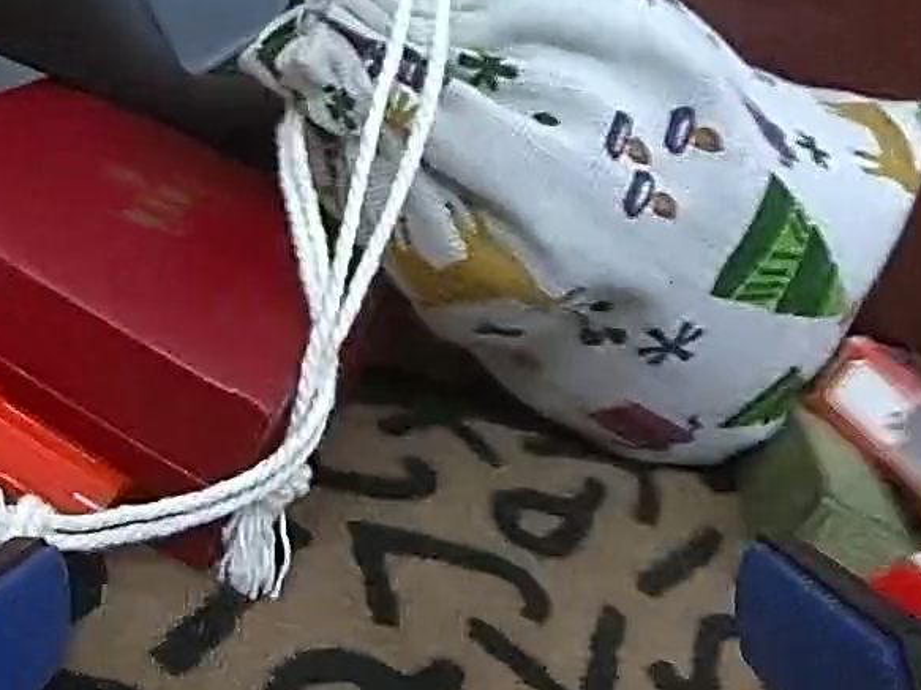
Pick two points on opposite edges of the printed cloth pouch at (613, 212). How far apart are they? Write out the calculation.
Actual size: about 7.5 cm
Edge pixels: (521, 398), (707, 23)
Size in pixels = sqrt((707 - 521)^2 + (398 - 23)^2) = 419 px
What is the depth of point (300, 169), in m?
0.18
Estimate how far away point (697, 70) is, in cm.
18.7
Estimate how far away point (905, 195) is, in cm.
23.1
